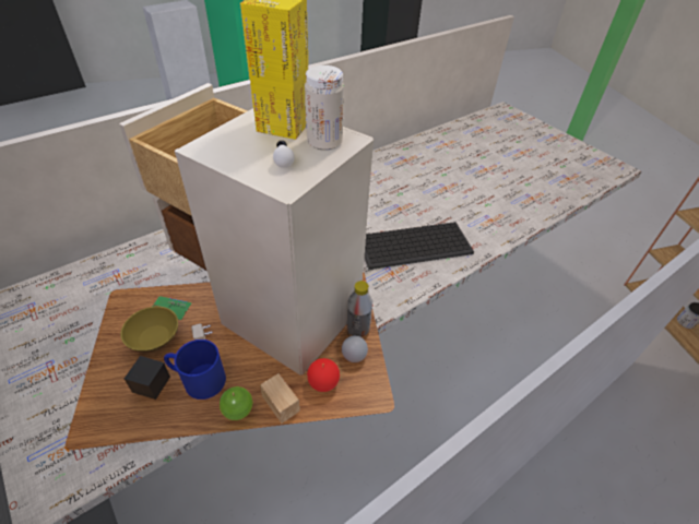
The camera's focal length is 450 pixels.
Next: the jar at (324, 107) or the spot at (224, 318), which is closer to the camera? Use a full sentence.
Of the two, the jar at (324, 107) and the spot at (224, 318), the one nearest the camera is the jar at (324, 107).

How far into the scene is the card at (173, 306), counting from the camera, in mm? No need to be exact. Use a full sentence.
Along the camera's viewing axis, the card at (173, 306) is 1090 millimeters out.

2000 millimeters — is the ball at (354, 348) closer than that to the camera? Yes or no?
yes

The jar at (324, 107) and the block at (280, 397): distance, in mm? No need to be exact. Use a full sentence.
distance from the jar at (324, 107) to the block at (280, 397) is roughly 542 millimeters

If I drew a straight line from the ball at (354, 348) to the spot at (212, 332), how long would it be, in mm? No need to be exact. Use a full sentence.
Measured point to point, the ball at (354, 348) and the spot at (212, 332) are 330 millimeters apart.

